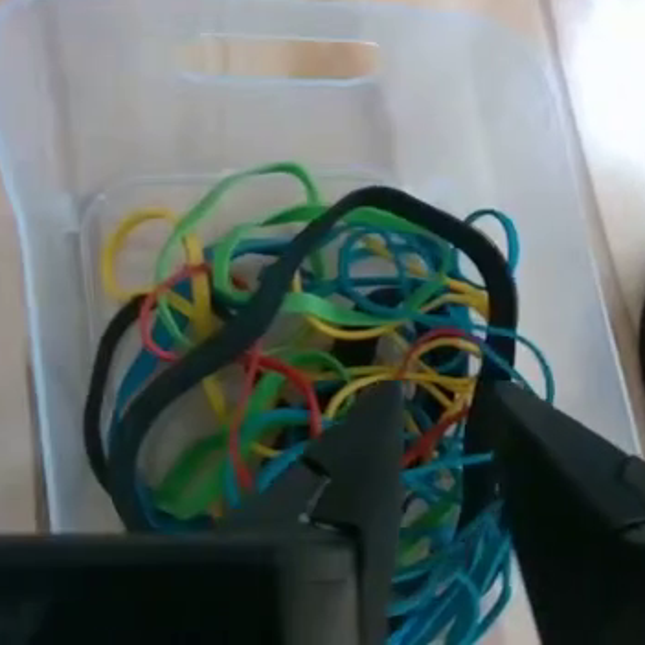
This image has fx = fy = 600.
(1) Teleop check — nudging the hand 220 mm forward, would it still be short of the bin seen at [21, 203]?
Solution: nope
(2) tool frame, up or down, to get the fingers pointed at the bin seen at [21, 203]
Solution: up
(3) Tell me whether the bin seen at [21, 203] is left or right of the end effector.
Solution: left
